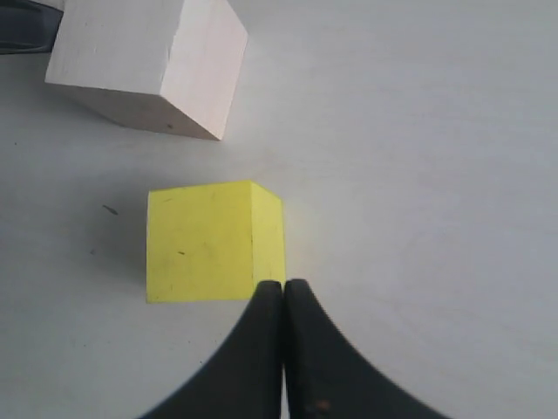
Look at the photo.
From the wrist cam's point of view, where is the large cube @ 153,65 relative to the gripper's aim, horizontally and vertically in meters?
0.065 meters to the left, 0.057 meters up
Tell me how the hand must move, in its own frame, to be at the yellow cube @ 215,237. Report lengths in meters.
0.032 meters to the left, 0.024 meters down, 0.096 meters forward
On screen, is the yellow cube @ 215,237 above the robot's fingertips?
yes
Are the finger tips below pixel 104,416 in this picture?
no
